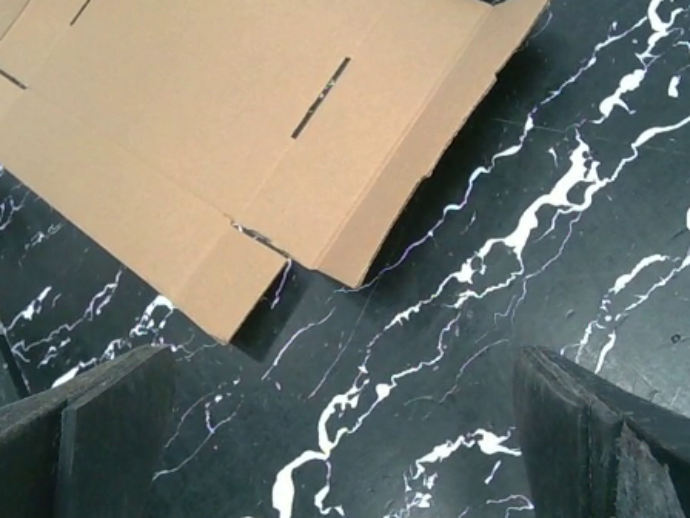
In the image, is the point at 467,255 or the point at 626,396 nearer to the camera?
the point at 626,396

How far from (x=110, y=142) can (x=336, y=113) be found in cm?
17.3

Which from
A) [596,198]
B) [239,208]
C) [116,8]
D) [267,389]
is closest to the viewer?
[596,198]

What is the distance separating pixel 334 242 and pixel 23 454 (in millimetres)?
247

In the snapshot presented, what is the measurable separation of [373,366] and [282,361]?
0.051 metres

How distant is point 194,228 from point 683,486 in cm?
33.1

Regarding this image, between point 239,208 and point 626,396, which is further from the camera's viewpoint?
point 239,208

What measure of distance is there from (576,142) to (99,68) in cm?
35.1

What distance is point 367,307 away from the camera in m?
0.308

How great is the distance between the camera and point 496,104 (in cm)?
31.9

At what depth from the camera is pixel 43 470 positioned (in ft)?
0.297

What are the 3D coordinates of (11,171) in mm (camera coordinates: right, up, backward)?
(-248, 64, -462)

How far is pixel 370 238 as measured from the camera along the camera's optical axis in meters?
0.283

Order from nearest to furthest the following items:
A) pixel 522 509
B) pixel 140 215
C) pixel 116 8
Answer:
pixel 522 509 → pixel 140 215 → pixel 116 8

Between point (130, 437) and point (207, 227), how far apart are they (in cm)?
25.2

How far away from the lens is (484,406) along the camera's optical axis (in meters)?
0.268

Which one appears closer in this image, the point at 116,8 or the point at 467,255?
the point at 467,255

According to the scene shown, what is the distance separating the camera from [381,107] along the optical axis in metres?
0.348

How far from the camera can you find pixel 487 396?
26.8 centimetres

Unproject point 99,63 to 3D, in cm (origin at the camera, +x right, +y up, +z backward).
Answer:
(-18.3, 14.5, -46.5)

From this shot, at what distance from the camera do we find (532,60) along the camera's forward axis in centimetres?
32.0

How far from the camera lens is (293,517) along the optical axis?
0.285 m

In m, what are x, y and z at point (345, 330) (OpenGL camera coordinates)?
(0.001, -0.037, -0.308)
